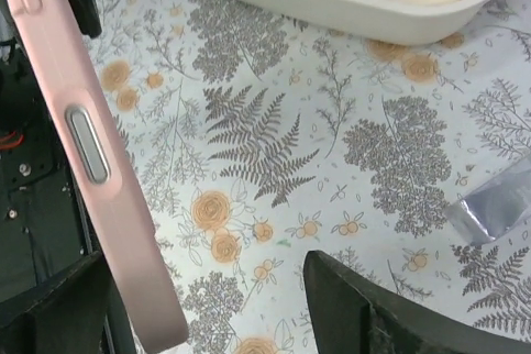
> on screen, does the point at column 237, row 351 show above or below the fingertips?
Below.
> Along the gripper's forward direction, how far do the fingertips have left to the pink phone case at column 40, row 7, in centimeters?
Approx. 1.4 centimeters.
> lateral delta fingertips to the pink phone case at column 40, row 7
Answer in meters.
Left by 0.036 meters.
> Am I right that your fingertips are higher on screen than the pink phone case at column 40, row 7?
No.
